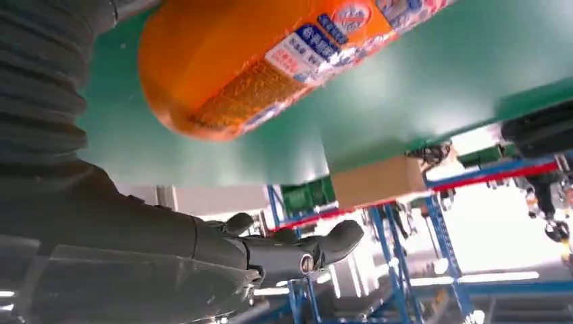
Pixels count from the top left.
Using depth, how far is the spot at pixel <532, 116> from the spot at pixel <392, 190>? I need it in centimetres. 37 centimetres
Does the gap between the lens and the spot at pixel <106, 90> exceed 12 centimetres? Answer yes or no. yes
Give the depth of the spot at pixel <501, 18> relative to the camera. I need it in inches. 10 inches
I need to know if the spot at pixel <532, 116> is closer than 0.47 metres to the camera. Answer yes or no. no
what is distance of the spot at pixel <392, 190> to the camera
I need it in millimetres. 834 millimetres
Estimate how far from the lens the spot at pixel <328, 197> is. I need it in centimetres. 320 centimetres
